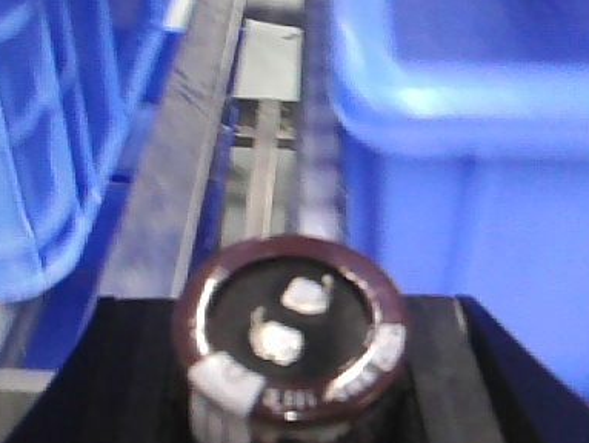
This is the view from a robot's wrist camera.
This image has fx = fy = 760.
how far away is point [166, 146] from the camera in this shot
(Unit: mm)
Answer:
412 mm
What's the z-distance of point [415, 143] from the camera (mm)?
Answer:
211 mm
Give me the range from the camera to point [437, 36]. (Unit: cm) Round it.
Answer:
54 cm
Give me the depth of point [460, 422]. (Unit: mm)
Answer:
88 mm
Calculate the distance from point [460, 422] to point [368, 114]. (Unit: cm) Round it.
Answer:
13 cm
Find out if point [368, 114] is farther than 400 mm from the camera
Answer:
no
